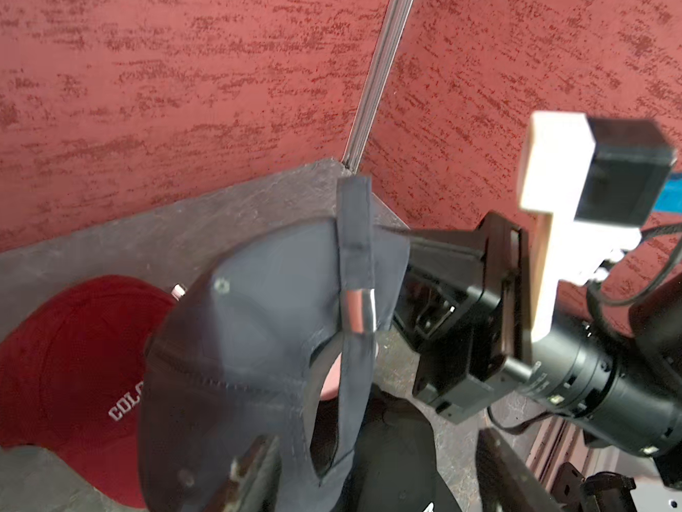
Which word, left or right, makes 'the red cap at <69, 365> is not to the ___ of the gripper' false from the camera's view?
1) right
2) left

2

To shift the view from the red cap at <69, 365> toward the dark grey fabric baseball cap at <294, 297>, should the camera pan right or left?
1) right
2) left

1

